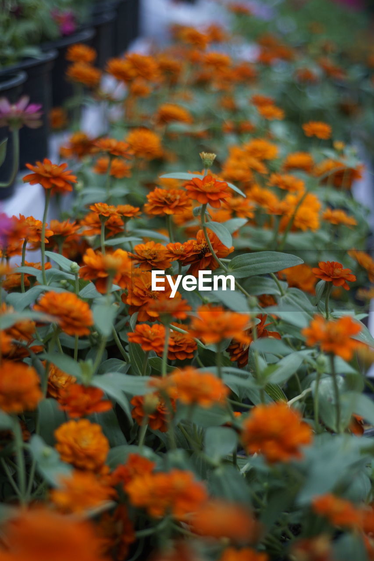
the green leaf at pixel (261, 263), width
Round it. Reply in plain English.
Close to 2 centimeters.
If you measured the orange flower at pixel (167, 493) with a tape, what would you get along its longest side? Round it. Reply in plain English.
About 5 centimeters.
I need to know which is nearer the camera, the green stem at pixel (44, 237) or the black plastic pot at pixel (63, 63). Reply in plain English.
The green stem, it seems.
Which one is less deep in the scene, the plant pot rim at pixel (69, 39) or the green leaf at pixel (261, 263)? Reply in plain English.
It's the green leaf.
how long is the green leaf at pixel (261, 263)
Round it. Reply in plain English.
Best guess, 6 centimeters.
